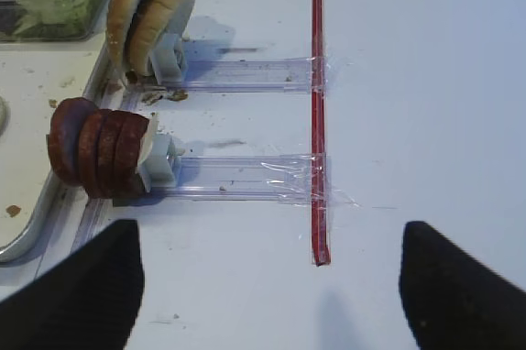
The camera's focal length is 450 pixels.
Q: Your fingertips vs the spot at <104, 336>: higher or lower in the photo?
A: Higher
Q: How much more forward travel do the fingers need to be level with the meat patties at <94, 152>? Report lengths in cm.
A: Approx. 17.1 cm
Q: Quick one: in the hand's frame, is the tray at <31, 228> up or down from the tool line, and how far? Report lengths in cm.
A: 9.8 cm down
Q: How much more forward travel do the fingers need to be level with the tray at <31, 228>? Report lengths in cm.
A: Approx. 16.0 cm
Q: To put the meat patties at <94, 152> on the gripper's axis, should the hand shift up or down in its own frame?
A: Down
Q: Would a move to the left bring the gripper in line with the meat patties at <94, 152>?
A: Yes
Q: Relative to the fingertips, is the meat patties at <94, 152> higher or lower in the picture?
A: Higher
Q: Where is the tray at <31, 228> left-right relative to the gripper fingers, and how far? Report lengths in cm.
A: 16.0 cm left
